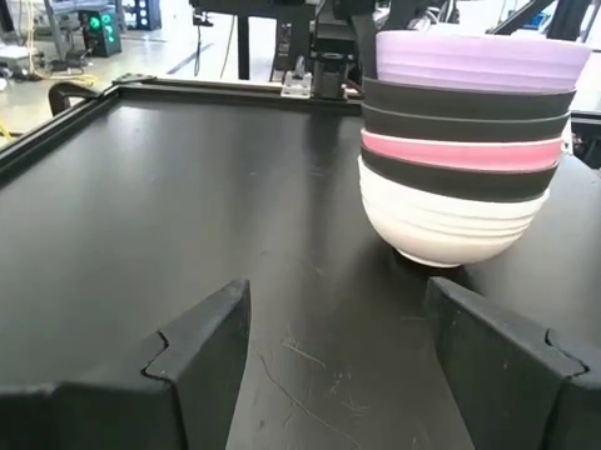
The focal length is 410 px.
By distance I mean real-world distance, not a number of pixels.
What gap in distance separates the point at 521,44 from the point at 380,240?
0.678ft

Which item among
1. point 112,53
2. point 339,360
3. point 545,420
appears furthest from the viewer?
point 112,53

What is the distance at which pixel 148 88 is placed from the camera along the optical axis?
2.330 feet

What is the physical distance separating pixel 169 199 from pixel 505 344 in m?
0.397

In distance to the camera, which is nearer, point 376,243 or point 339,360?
point 339,360

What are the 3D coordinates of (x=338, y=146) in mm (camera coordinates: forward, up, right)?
(572, 110, 54)

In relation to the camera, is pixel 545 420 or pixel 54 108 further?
pixel 54 108

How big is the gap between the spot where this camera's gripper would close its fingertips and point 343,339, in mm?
183

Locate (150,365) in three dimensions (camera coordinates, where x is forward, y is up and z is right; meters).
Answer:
(0.061, -0.021, -0.023)

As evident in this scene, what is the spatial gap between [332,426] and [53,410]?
219 millimetres

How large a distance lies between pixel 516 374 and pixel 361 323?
0.231m

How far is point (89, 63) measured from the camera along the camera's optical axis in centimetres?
440.0

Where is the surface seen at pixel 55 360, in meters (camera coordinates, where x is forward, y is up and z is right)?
(0.252, -0.085, -0.154)

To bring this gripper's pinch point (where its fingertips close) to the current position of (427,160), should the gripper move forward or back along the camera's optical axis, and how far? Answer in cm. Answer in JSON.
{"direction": "forward", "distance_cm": 15.2}

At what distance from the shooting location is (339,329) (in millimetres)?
287

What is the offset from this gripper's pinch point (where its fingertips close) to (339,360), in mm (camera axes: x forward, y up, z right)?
(156, -69, 15)

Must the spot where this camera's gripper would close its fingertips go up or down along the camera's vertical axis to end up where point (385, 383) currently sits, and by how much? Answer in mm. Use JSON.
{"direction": "down", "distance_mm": 79}

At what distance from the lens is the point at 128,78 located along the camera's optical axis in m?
0.735

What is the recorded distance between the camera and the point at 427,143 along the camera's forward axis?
0.257 metres

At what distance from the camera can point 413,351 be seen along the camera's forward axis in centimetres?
27.5

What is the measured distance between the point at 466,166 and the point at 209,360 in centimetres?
22.7

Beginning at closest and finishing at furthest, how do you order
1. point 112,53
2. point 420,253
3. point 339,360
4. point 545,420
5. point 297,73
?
1. point 545,420
2. point 339,360
3. point 420,253
4. point 297,73
5. point 112,53

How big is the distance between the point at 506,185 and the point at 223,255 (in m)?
0.225

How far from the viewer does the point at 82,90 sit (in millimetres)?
631

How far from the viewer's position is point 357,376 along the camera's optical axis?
0.256m

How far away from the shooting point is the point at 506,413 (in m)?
0.071
